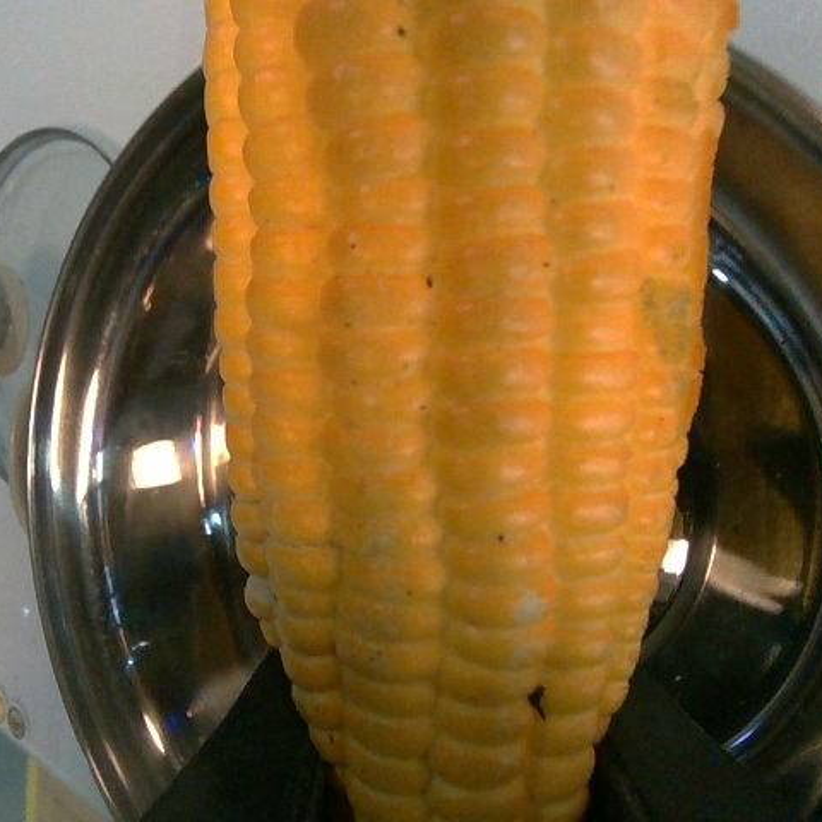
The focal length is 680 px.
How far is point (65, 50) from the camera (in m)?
0.404
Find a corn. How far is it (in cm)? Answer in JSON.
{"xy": [463, 189], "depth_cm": 5.6}
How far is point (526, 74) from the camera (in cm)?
5.5
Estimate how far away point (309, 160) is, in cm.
6.0
